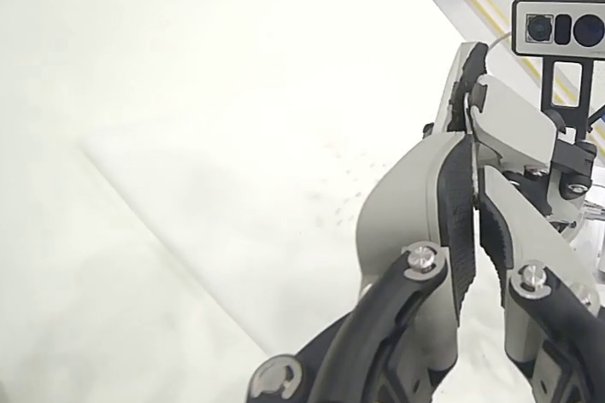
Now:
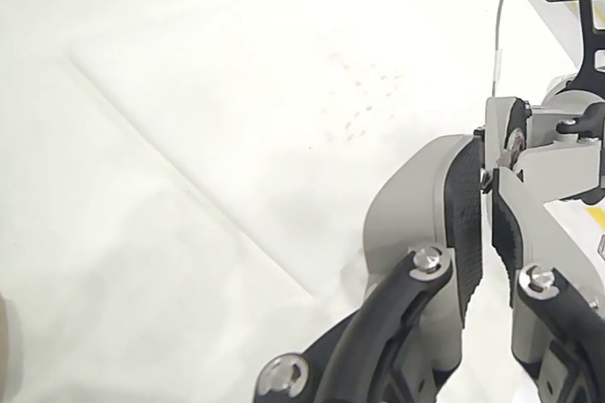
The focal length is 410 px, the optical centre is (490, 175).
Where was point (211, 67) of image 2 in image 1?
[213, 157]
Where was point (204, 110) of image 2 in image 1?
[203, 197]
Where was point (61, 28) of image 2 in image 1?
[78, 121]
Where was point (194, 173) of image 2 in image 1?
[189, 256]
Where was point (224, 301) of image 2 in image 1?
[207, 385]
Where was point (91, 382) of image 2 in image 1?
out of view
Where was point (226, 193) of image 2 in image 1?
[218, 276]
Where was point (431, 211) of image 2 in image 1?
moved
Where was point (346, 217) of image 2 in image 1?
[331, 299]
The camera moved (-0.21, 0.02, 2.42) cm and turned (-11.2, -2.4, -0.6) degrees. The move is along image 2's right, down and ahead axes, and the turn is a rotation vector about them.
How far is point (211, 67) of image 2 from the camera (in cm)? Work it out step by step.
In image 1: (213, 157)
Lens distortion: too large to triangulate
Depth by eye ≈ 27.0 cm
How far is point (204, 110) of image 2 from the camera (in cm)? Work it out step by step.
In image 1: (203, 197)
Lens distortion: too large to triangulate
Depth by eye ≈ 25.6 cm
